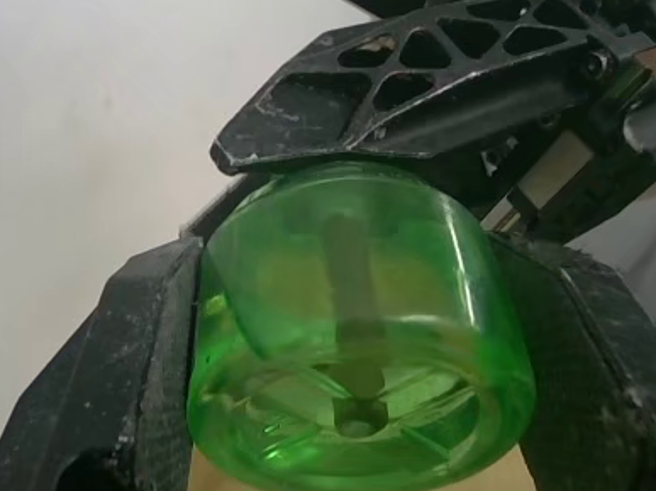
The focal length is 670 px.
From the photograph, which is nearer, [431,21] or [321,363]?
[321,363]

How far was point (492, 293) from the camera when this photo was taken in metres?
0.081

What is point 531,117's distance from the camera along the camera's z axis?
10.8cm

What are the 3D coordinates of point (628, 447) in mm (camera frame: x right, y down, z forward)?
(27, 18, 64)

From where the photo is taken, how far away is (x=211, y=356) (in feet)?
0.251

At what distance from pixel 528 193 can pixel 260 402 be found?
81 mm

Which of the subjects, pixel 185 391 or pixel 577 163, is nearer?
pixel 185 391

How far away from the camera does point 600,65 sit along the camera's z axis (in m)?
0.114

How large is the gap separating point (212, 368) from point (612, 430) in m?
0.041

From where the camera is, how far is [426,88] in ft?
0.322

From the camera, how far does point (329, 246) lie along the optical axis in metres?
0.082

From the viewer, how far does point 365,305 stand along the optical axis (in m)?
0.074

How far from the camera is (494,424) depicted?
8.2 cm

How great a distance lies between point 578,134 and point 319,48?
2.06 inches

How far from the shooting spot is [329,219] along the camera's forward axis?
85 millimetres

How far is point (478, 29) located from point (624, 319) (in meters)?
0.056

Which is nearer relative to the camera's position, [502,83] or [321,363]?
[321,363]

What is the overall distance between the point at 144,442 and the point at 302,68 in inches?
2.27

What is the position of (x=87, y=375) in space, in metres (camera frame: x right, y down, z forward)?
(-0.024, 0.013, 0.065)

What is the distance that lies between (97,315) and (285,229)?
2.5 cm

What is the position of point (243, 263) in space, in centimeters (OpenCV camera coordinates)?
(-1.1, 0.2, 8.3)
